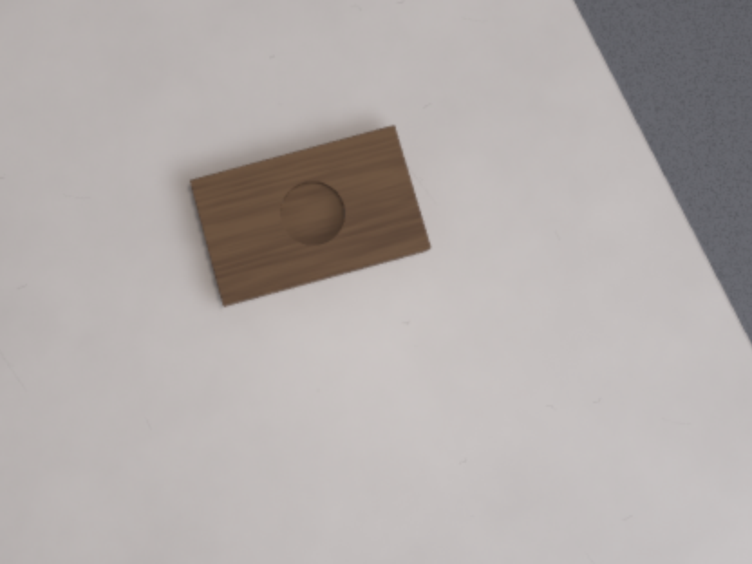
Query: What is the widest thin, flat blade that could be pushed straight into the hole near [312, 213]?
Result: around 3.1 cm
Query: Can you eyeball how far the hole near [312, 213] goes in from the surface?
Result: around 0.7 cm
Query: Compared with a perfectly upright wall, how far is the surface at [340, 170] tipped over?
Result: around 90°
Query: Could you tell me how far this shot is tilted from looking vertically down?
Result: around 7°
